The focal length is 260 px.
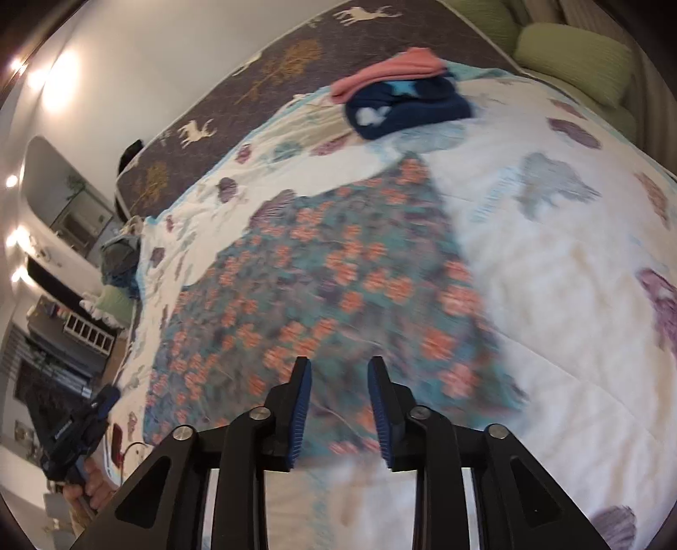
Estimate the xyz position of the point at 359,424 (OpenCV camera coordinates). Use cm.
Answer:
(1.2, 8.3, 15.9)

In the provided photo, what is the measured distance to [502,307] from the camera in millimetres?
150

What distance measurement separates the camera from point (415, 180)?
25.3cm

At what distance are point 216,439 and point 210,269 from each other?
0.412 m

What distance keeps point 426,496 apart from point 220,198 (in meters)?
0.993

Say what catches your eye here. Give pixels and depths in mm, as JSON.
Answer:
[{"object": "bed", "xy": [493, 162], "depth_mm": 221}]

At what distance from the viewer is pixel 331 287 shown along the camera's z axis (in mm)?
226

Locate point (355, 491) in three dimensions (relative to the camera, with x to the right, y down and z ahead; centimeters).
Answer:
(1.0, 12.3, 13.5)

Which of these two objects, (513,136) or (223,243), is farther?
(223,243)

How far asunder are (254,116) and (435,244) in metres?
1.024

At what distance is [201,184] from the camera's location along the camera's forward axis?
2.963 ft

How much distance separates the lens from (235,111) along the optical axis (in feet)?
2.831

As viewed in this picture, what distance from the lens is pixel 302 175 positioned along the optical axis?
416mm

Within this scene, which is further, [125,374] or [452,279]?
[125,374]

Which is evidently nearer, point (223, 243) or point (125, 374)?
point (223, 243)

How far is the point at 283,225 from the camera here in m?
0.342

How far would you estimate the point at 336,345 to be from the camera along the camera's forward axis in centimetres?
19.6

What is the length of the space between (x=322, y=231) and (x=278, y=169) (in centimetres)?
32.9
